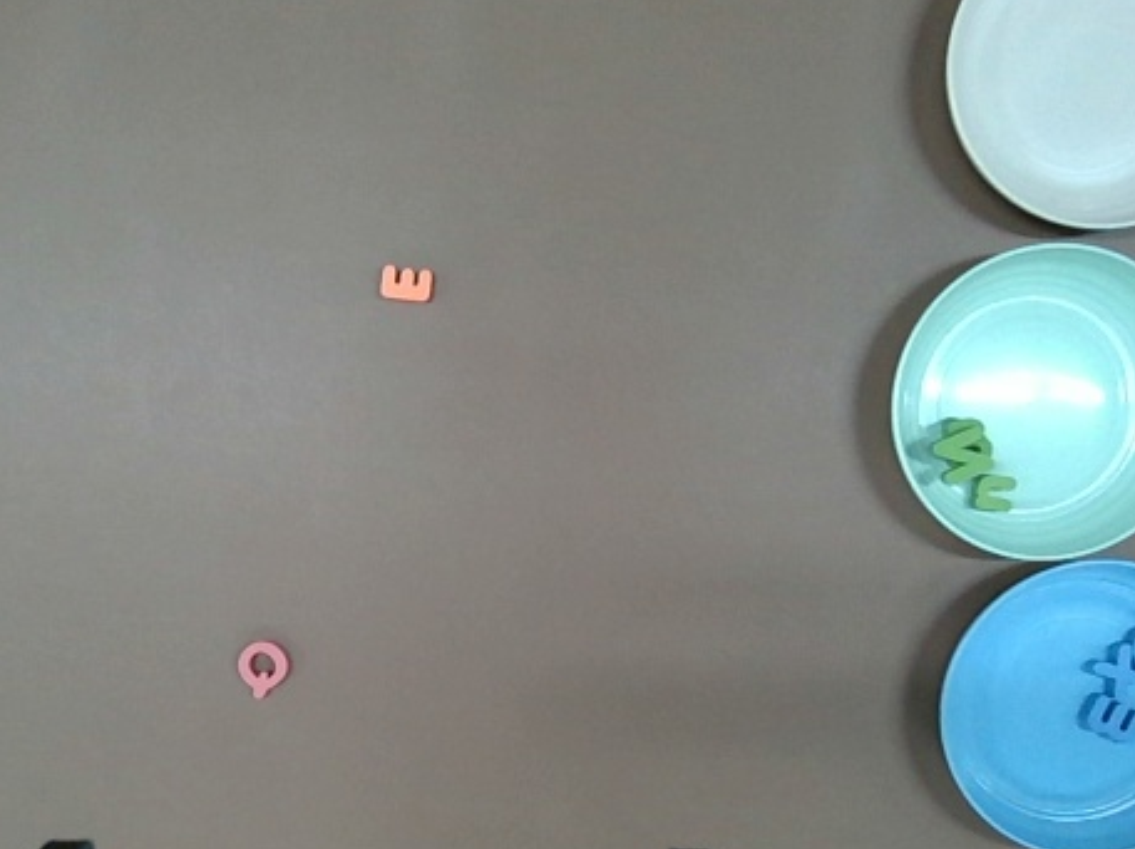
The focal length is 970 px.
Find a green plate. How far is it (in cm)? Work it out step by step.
Location: (1079, 336)
Opposite edges: (1053, 244), (1053, 559)
Apparent size = 559 - 244 = 315 px
True size ≈ 19.7 cm
Distance from the camera = focal length × true size / apparent size = 970 × 19.7 / 315 = 60.7 cm
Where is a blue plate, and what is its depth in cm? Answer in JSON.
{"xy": [1034, 745], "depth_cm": 63.5}
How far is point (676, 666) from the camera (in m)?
0.644
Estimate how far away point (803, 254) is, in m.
0.618
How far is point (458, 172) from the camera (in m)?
0.620
